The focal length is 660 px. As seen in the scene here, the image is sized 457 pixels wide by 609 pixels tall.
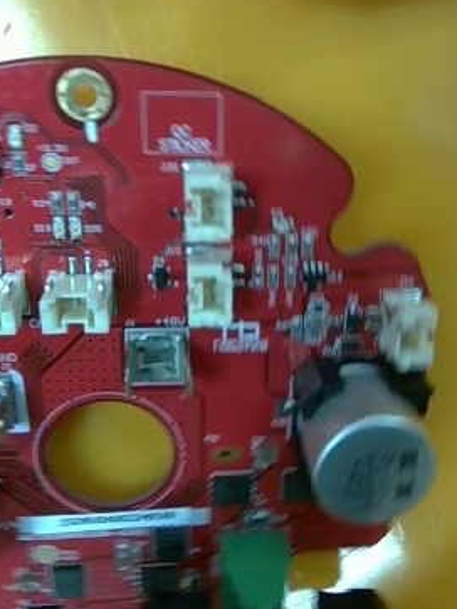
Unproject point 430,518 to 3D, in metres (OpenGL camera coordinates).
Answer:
(0.035, -0.037, -0.112)

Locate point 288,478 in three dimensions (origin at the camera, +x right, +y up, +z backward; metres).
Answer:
(0.009, -0.027, -0.101)

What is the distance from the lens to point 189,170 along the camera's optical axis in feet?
0.260

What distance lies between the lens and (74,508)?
0.102m

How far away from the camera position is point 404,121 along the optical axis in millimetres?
96

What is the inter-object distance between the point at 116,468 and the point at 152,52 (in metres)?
0.062

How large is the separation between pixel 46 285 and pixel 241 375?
29 mm

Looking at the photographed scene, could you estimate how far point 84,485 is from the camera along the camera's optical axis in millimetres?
104

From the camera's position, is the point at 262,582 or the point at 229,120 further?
the point at 262,582

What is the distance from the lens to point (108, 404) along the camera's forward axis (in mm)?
102

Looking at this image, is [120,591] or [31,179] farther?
[120,591]

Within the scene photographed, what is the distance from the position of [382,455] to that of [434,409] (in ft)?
0.096

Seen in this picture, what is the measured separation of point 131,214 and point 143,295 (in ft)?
0.036

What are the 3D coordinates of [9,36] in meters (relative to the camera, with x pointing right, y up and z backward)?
(-0.029, 0.036, -0.090)

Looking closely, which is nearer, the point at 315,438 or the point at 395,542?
the point at 315,438

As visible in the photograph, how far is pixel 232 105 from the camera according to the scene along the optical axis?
7.8cm

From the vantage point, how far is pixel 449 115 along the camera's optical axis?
0.096 m

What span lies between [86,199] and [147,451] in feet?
0.140

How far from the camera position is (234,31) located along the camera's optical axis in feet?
0.300

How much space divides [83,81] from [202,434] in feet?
0.168

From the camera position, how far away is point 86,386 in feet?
0.305
